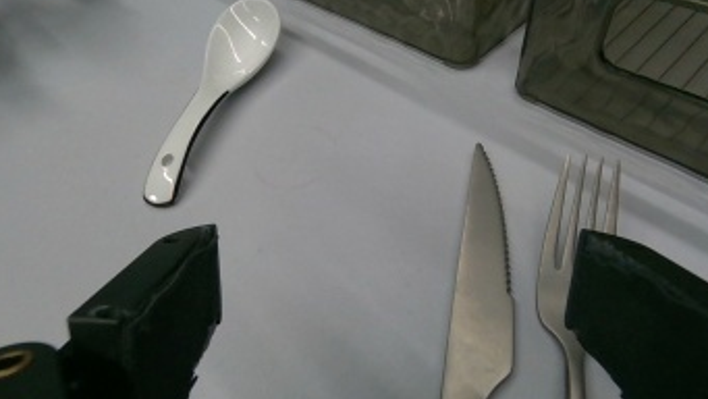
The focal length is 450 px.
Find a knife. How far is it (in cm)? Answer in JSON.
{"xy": [482, 321], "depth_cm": 15.0}
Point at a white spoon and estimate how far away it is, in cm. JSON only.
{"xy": [243, 36], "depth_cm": 24.8}
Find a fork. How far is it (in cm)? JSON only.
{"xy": [555, 271], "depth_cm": 15.8}
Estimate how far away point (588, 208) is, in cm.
17.2
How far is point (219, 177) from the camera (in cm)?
21.0
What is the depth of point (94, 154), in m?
0.232
